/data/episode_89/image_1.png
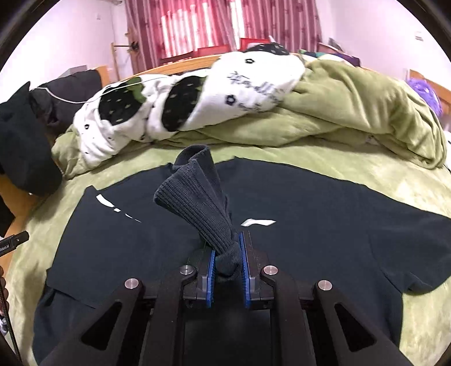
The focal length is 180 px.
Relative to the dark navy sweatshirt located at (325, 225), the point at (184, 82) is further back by 194 mm.
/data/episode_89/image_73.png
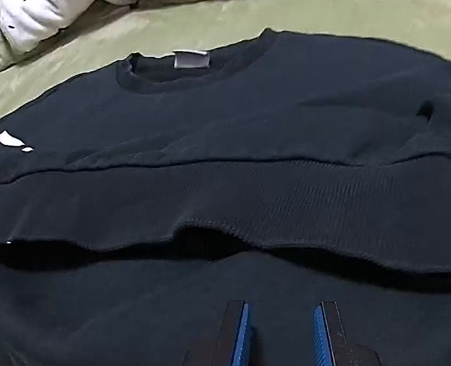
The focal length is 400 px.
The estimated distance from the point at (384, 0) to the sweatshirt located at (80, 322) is 454 mm.
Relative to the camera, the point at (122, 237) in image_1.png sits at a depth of 249 mm.
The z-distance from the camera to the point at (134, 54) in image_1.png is 1614 mm.
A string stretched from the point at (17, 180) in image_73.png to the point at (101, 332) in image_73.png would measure 134 mm.
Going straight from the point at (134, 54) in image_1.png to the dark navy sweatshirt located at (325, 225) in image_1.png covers 2571 mm.
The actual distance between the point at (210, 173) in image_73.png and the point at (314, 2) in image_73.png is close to 377 mm.
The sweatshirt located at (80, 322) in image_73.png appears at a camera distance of 157 mm.
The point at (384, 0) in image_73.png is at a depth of 416 mm.
